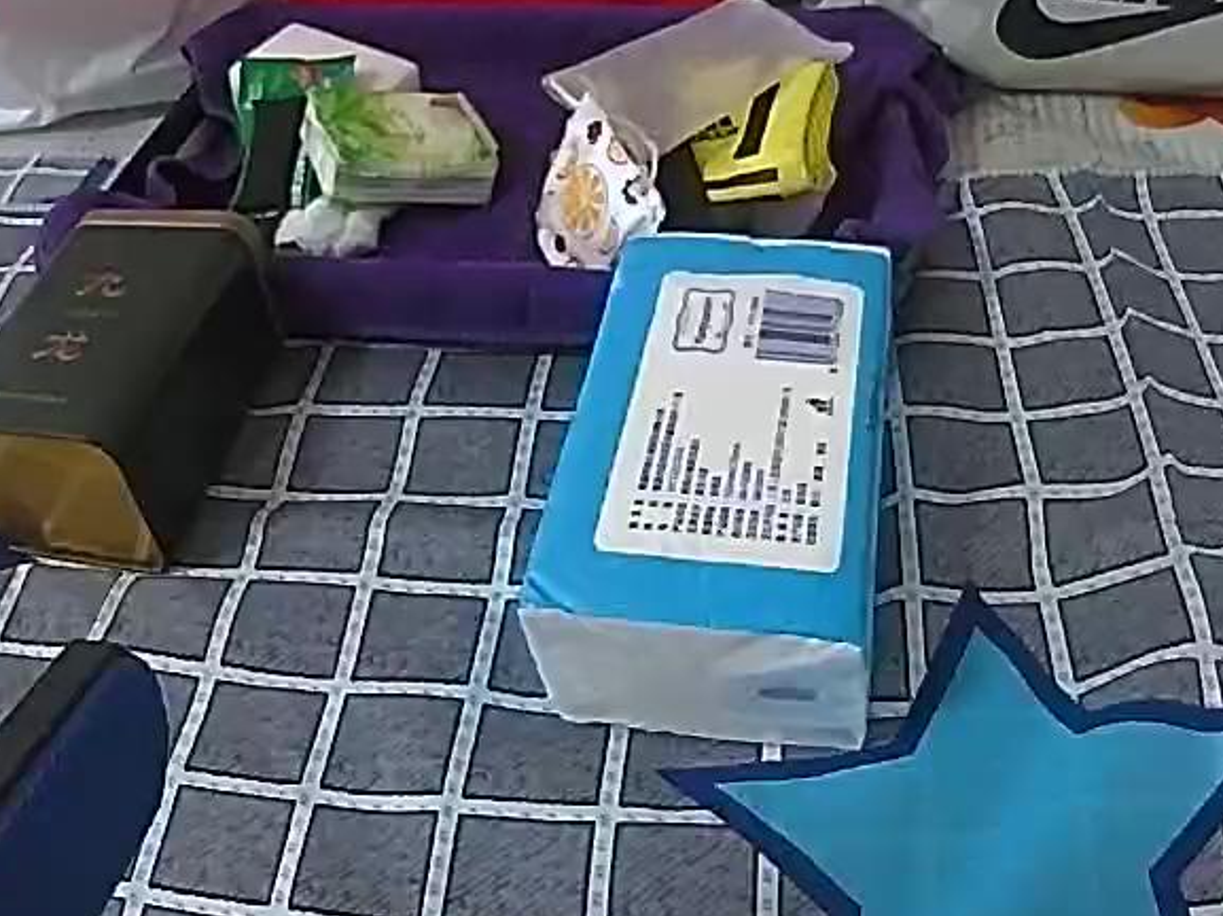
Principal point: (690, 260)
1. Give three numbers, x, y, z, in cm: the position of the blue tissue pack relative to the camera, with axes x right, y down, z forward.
(-0.6, 7.2, 32.9)
